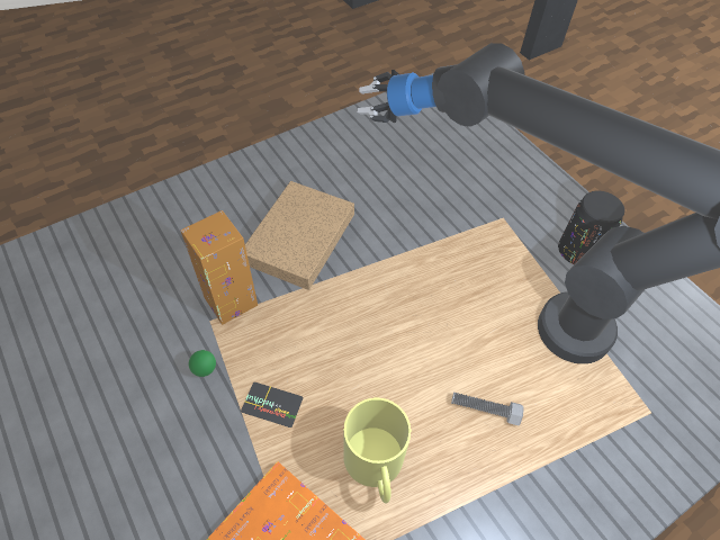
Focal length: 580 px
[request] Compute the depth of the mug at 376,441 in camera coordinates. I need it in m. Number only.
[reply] 0.886
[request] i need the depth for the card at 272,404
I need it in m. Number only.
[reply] 0.919
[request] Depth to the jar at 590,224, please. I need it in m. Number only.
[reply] 1.004
